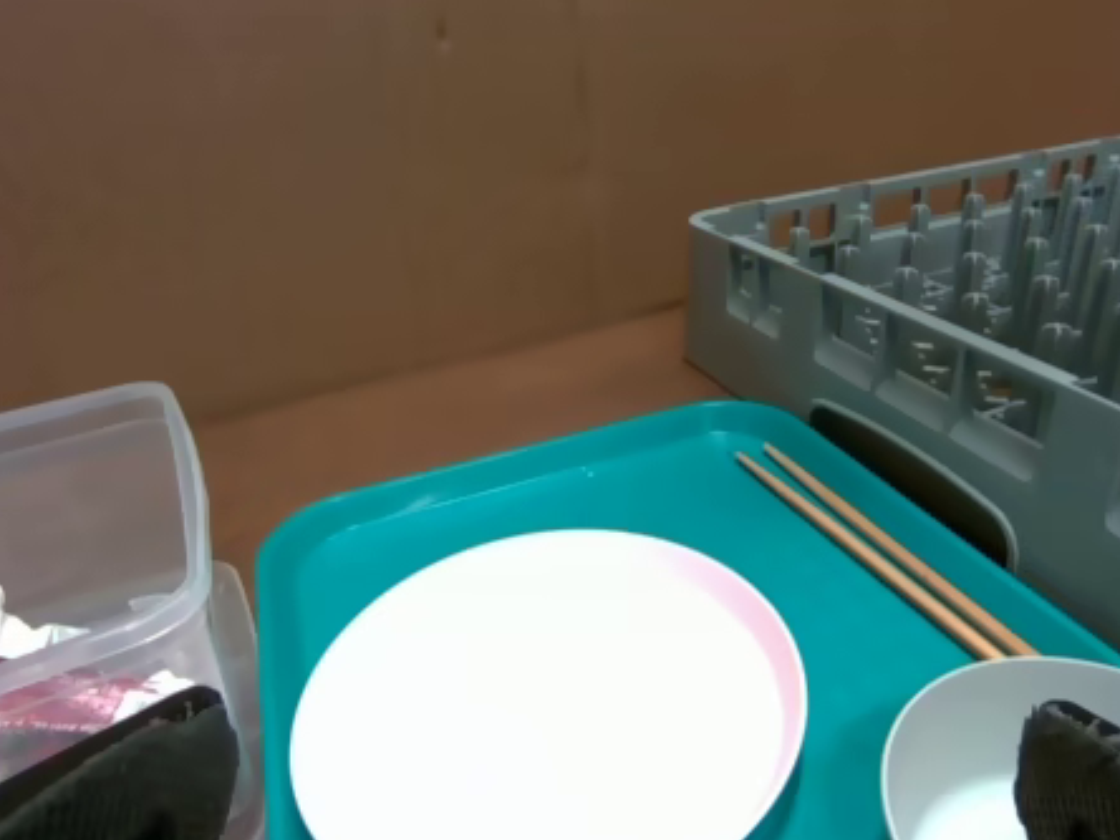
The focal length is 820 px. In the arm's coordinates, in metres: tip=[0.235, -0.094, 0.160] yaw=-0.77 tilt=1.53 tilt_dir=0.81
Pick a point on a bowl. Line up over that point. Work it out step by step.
Bowl: pixel (957, 831)
Going straight down, the gripper lands: below the picture
Gap right in the picture ≈ 0.097 m
Gap up in the picture ≈ 0.101 m
Picture right, in the arm's axes = (cos(yaw), sin(yaw)) = (cos(-0.77), sin(-0.77)) = (0.718, -0.696)
Picture up, in the arm's axes = (-sin(yaw), cos(yaw)) = (0.696, 0.718)
Move = gap right × picture right + gap up × picture up = 0.097 × (0.718, -0.696) + 0.101 × (0.696, 0.718) = (0.140, 0.005) m
New position = tip + move = (0.235, -0.094) + (0.140, 0.005) = (0.375, -0.089) m
Length of the move = √(0.140² + 0.005²) = 0.140 m
Lined up to begin with (within 0.02 m)? 0.140 ≥ 0.02, so no
